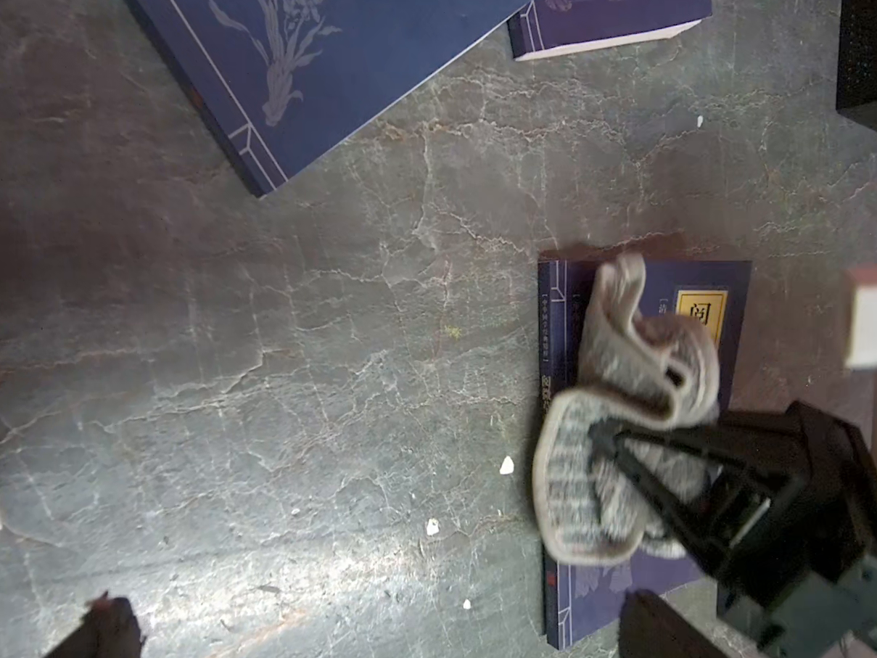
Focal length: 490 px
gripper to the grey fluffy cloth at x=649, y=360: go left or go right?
right
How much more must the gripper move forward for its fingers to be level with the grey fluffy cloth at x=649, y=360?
11.9 centimetres
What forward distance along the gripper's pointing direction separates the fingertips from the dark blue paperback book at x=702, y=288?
20.0 centimetres
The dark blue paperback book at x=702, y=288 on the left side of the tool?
no
